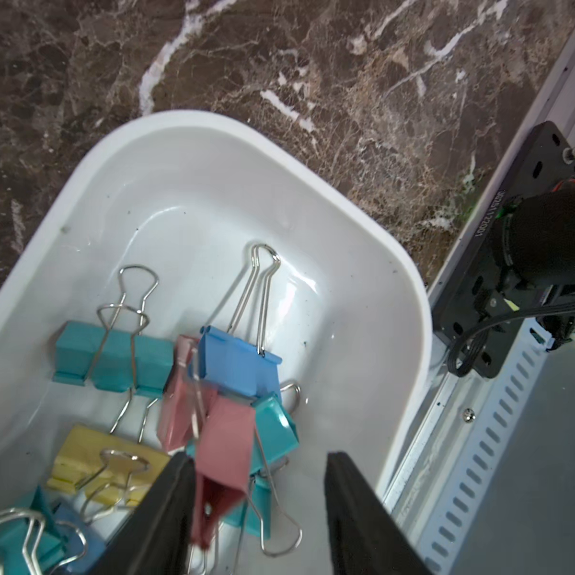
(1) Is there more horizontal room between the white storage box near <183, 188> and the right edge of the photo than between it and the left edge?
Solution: Yes
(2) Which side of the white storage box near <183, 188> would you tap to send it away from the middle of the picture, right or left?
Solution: Right
